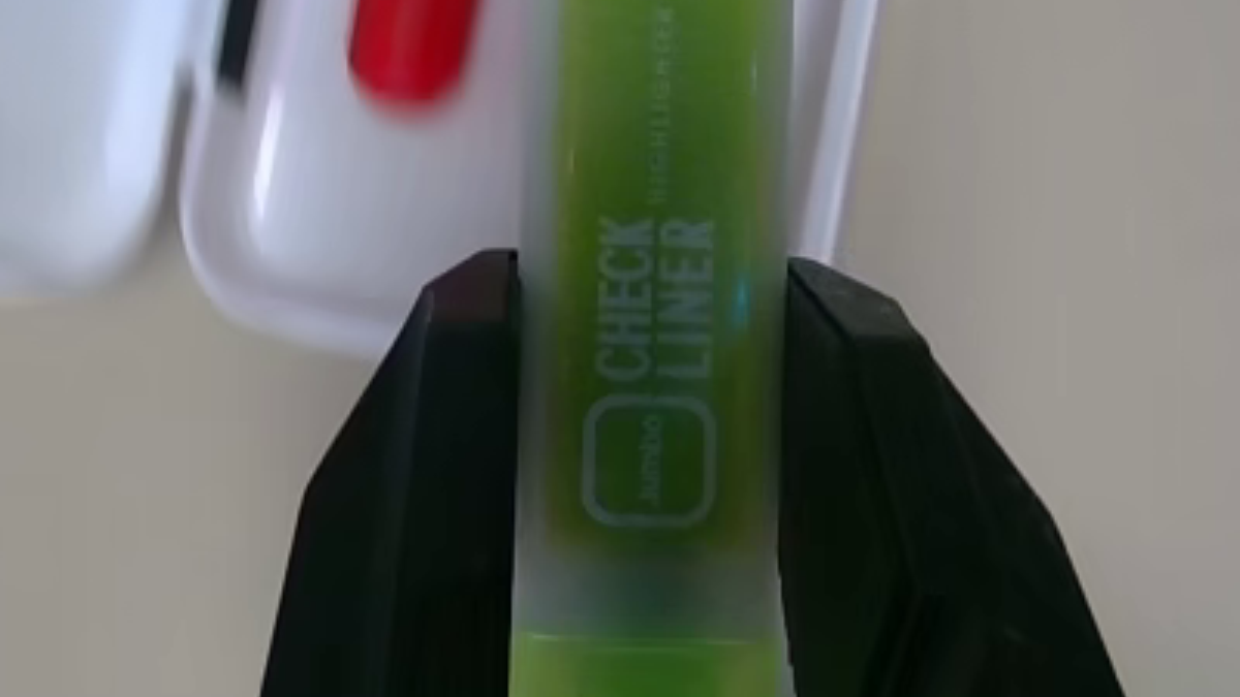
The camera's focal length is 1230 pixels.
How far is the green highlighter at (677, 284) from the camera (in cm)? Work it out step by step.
Real size ≈ 2.3 cm
Edges: (521, 281), (781, 286)
Size in the image = √((781 − 521)² + (286 − 281)²) = 260 px
Depth = focal length × real size ÷ size in the image = 1230 × 2.3 ÷ 260 = 10.9 cm
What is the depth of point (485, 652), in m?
0.076
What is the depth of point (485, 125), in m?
0.173
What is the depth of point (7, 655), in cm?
18.8
